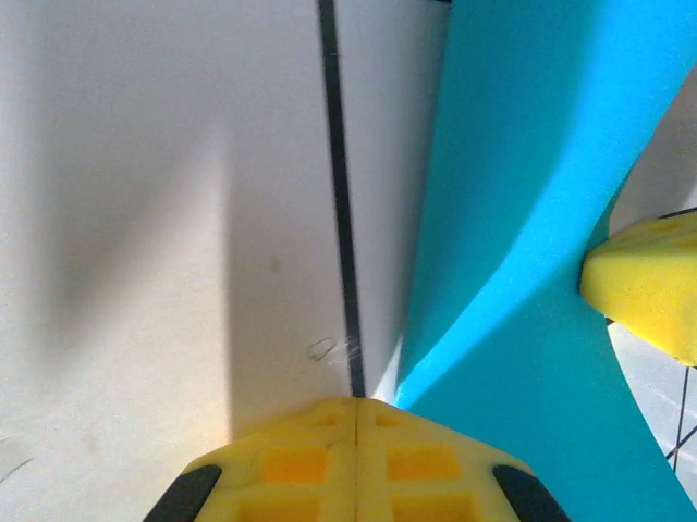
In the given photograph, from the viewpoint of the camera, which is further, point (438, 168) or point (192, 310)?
point (438, 168)

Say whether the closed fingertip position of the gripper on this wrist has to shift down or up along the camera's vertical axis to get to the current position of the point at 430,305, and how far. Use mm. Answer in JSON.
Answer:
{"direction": "up", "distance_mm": 24}

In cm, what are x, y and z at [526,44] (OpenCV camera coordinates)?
(4.4, -5.3, 10.4)

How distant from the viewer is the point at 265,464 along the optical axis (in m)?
0.068

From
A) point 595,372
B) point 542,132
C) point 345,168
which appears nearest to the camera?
point 345,168

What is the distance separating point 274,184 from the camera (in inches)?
3.03

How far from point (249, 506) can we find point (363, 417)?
2.8 cm

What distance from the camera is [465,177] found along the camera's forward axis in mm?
100

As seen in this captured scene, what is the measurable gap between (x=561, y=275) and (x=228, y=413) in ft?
0.346

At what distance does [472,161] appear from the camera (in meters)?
0.101

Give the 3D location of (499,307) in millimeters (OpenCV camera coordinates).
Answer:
(41, 12, 117)

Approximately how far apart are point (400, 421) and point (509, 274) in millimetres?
56

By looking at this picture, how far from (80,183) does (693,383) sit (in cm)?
28.8

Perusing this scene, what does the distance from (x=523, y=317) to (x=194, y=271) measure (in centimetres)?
9.3

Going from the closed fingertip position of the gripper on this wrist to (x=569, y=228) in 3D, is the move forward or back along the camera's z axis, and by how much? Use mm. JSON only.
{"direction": "forward", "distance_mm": 35}

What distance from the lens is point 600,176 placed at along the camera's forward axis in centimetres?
13.3

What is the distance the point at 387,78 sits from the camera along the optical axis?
3.40 inches

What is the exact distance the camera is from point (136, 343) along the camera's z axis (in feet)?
0.225

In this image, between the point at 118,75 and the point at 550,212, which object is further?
the point at 550,212

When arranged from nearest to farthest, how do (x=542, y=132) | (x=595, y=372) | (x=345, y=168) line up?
(x=345, y=168) < (x=542, y=132) < (x=595, y=372)

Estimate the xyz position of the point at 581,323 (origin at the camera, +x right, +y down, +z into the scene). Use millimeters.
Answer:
(78, 20, 142)

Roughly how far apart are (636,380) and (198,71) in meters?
0.206

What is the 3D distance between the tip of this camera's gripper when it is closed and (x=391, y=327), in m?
0.022

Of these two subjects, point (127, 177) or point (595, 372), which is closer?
point (127, 177)

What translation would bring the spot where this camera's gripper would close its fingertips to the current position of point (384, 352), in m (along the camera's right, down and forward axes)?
(0.007, -0.014, 0.005)

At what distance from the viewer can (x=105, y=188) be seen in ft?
0.205

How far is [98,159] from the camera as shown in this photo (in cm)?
6.1
